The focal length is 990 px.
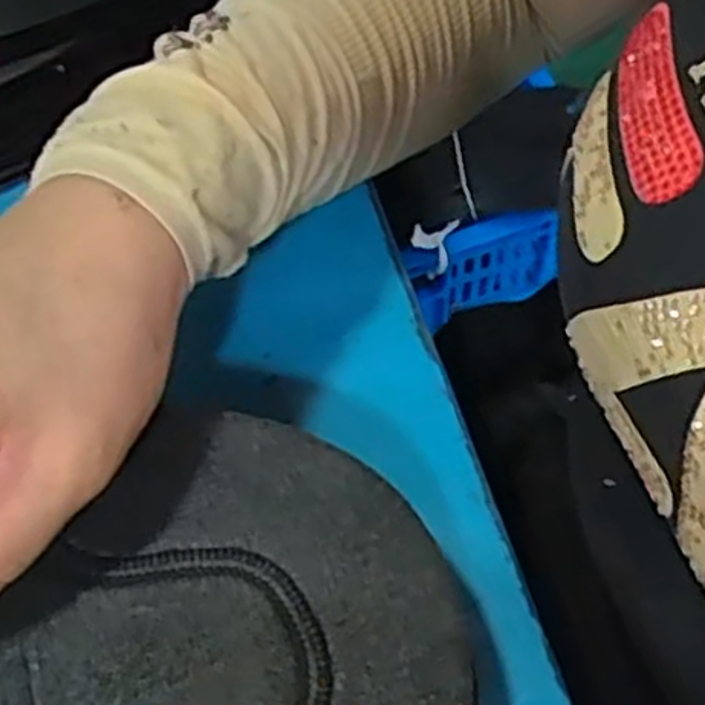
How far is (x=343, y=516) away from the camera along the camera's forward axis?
24.3 centimetres

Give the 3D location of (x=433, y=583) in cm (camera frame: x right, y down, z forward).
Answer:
(1.9, 5.5, 23.6)

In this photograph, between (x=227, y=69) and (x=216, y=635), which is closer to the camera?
(x=216, y=635)

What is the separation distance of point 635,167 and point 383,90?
0.104 meters

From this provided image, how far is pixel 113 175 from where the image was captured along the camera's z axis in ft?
0.754

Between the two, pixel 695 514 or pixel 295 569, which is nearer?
pixel 695 514

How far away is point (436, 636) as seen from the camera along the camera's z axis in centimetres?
22.9

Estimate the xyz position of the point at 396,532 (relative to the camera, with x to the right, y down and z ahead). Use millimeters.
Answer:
(11, 44, 242)

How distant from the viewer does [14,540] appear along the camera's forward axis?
213mm

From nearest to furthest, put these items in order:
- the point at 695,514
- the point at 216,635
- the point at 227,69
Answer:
1. the point at 695,514
2. the point at 216,635
3. the point at 227,69

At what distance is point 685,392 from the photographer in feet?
0.644

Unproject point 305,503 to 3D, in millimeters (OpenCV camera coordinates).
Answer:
(-12, 38, 245)

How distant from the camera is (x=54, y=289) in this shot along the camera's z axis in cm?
20.9

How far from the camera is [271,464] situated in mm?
250

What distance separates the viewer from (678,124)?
0.199 meters

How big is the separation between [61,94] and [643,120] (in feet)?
0.742

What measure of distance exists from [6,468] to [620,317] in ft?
0.439

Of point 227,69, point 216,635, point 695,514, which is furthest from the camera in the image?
point 227,69

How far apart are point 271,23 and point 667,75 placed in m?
0.112

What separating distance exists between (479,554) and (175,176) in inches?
5.27

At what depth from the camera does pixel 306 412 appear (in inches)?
12.00
